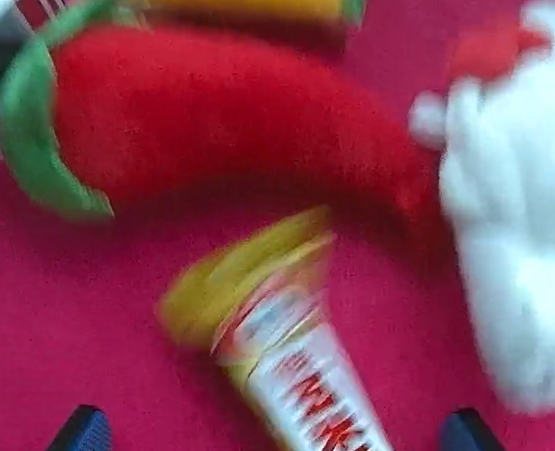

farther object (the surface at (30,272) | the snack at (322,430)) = surface at (30,272)
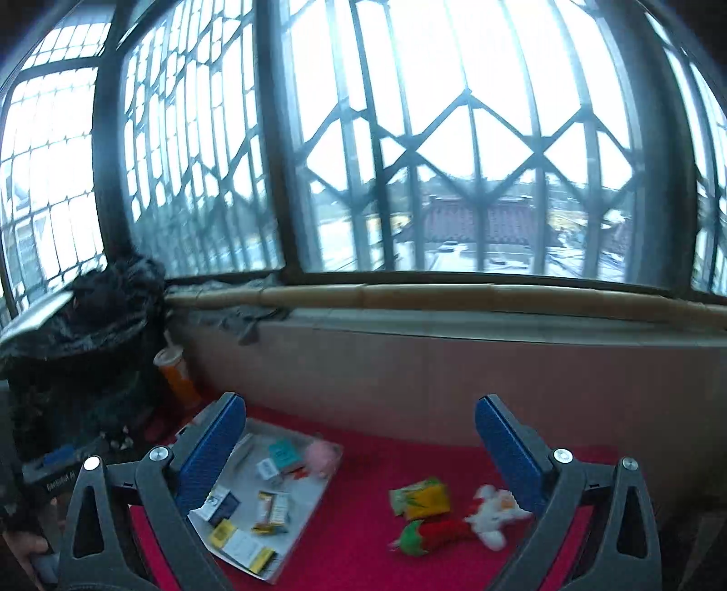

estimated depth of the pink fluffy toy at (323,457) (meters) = 0.460
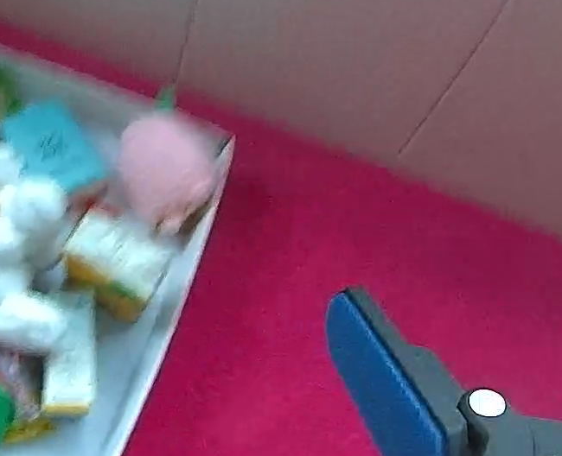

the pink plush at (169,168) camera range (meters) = 0.321
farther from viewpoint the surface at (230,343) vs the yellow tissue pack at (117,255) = surface at (230,343)
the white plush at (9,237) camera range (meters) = 0.238
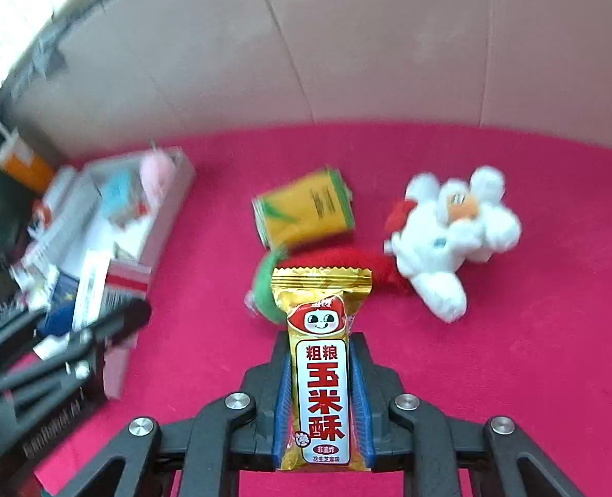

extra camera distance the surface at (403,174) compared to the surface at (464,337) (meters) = 0.085
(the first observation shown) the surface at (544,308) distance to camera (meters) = 0.097
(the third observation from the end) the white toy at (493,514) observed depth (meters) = 0.309
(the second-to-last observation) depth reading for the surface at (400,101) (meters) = 0.393
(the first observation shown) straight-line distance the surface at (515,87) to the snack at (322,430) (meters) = 0.096
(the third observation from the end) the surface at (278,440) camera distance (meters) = 0.522
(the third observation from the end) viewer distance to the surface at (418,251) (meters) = 0.596
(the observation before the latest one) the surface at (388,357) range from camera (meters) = 0.096
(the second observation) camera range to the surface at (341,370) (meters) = 0.514
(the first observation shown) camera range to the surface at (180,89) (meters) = 0.114
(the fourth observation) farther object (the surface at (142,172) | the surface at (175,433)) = surface at (142,172)
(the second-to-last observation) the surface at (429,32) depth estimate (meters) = 0.340
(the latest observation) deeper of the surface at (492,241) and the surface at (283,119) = surface at (283,119)
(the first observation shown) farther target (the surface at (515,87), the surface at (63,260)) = surface at (63,260)
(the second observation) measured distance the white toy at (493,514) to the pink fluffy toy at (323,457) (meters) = 0.313
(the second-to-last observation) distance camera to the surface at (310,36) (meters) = 0.360
